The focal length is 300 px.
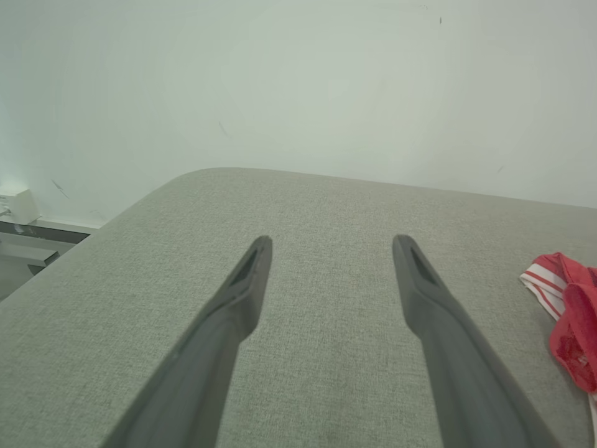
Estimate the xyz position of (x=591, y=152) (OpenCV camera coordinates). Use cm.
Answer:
(57.7, -14.4, 52.9)

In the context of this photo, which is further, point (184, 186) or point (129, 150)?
point (129, 150)

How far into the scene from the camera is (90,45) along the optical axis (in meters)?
0.63

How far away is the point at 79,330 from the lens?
233 millimetres

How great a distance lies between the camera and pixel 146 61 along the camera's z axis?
2.059 ft

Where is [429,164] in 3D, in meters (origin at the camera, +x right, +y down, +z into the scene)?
(0.271, -0.124, 0.606)

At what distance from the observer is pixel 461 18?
491 millimetres

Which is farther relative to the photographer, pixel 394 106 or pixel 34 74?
pixel 34 74

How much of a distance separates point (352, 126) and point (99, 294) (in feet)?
1.66

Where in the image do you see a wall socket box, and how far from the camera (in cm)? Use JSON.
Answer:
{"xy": [13, 205], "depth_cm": 80.7}

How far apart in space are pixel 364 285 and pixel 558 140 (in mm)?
569

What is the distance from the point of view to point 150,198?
0.44 metres

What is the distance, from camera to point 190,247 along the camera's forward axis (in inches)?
12.36

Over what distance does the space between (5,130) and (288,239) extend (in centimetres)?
85.9

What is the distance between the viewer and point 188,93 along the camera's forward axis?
0.64 meters

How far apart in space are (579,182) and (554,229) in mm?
353

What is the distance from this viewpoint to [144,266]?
293 millimetres

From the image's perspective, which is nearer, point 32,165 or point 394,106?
point 394,106
